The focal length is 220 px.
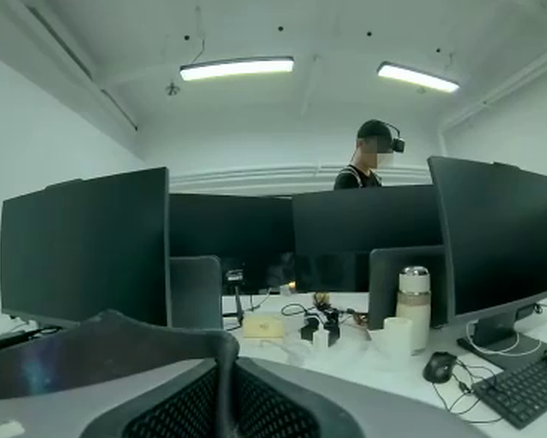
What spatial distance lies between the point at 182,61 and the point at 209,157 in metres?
1.42

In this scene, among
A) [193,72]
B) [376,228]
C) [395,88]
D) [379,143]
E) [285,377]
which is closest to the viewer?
[285,377]

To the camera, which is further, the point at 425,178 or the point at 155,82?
the point at 425,178

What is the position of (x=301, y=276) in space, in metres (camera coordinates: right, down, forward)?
(0.108, 0.208, 0.816)

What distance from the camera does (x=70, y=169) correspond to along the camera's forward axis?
175.2 cm

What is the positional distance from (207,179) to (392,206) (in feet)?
9.43

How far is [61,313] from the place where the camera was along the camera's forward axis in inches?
12.42

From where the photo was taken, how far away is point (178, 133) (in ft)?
11.25

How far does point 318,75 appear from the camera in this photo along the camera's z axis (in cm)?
299.4

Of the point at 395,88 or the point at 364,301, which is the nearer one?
the point at 364,301

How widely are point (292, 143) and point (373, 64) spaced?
1.62 metres

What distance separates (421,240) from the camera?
743 millimetres

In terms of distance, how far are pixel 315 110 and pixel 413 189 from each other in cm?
322.3

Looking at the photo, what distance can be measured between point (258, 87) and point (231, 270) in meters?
3.25

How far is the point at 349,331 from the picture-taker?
614 millimetres

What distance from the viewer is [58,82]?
1.58 metres

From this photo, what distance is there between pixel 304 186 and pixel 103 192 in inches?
124.40

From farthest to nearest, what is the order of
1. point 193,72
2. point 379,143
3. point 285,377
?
1. point 193,72
2. point 379,143
3. point 285,377

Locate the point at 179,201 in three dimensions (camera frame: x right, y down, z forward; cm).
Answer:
(-30.6, -6.2, 69.9)

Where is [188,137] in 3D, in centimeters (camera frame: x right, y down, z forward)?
(-132.5, -135.5, 341.8)

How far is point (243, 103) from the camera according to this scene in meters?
3.49

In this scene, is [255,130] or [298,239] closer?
[298,239]

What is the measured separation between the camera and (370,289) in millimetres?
571
